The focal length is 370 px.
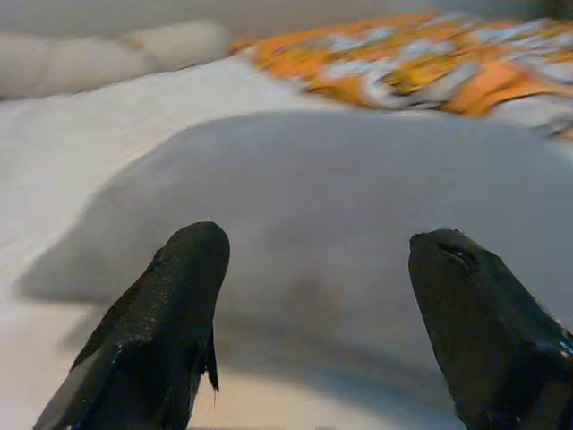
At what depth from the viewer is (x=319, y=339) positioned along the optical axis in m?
0.227

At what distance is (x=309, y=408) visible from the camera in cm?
27.9

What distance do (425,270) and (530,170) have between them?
0.683 ft

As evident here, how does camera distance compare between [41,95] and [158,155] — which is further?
[41,95]

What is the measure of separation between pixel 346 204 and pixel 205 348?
0.163 m

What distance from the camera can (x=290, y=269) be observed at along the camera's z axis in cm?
22.5

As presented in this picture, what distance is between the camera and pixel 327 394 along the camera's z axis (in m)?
0.285

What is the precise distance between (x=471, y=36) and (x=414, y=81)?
0.510 meters

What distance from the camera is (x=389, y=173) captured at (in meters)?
0.243

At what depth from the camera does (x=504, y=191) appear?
0.761 ft

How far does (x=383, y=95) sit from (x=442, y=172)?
50.8cm

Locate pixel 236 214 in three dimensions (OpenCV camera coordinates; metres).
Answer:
(-0.034, -0.003, 0.245)

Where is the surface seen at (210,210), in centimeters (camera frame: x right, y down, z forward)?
(-5.3, -0.6, 25.3)

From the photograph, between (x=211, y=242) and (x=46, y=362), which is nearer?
(x=211, y=242)

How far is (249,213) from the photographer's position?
243mm

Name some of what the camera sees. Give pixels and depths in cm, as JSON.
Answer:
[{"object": "grey fabric", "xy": [340, 207], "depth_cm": 23.1}]

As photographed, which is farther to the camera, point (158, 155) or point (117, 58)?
point (117, 58)

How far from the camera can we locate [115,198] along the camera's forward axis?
283 mm
